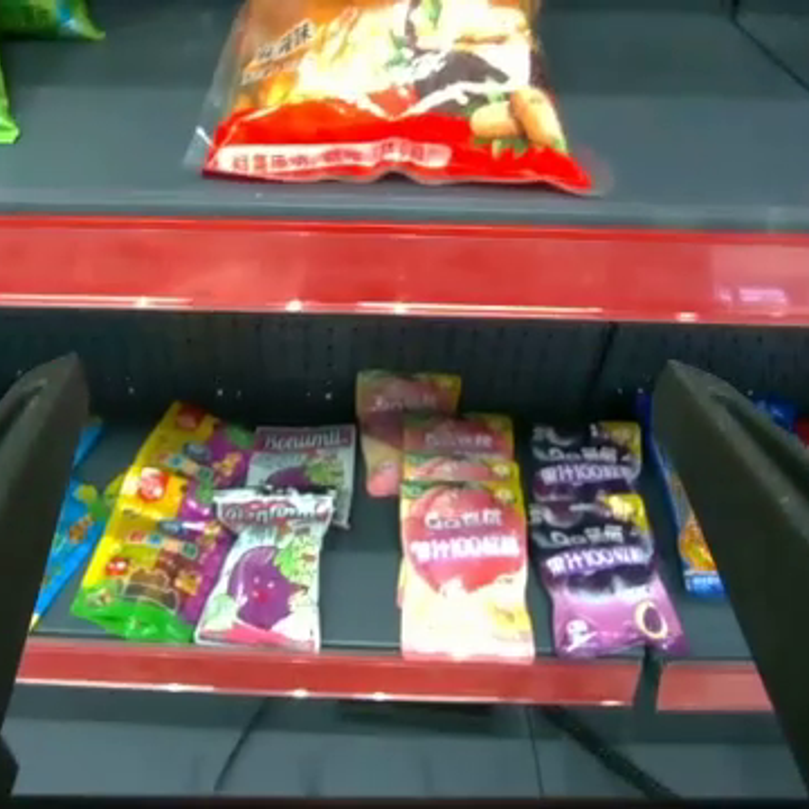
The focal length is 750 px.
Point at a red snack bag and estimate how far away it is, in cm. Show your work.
Pixel: (387, 91)
Opposite edges: (215, 82), (551, 97)
Size in the image = sqrt((551 - 215)**2 + (97 - 82)**2) = 336 px
Real size ~ 15.9 cm
Depth = focal length * real size / size in the image = 750 * 15.9 / 336 = 35.5 cm
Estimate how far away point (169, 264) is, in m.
0.328
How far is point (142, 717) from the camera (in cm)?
93.9
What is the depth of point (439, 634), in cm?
62.9
